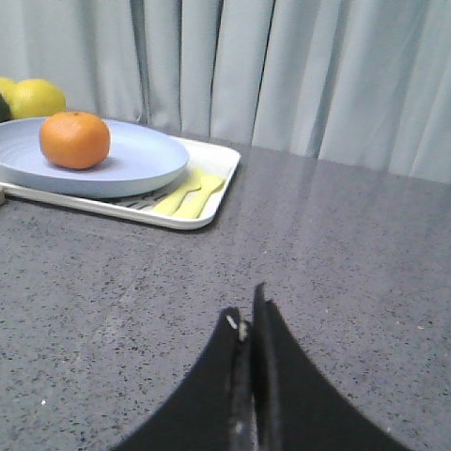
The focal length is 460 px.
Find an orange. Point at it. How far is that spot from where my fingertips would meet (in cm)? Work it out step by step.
Where the fingertips would meet: at (253, 341), depth ≈ 11.7 cm
Orange: at (73, 136), depth ≈ 48.6 cm
Forward = object depth - fingertip depth = 48.6 - 11.7 = 36.9 cm
Right of the fingertips ≈ -17.8 cm
Down from the fingertips ≈ -11.3 cm
Distance = sqrt(forward^2 + right^2 + down^2) = sqrt(36.9^2 + (-17.8)^2 + (-11.3)^2) = 42.5 cm
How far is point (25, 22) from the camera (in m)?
0.737
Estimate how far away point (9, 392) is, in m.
0.248
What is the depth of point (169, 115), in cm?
76.0
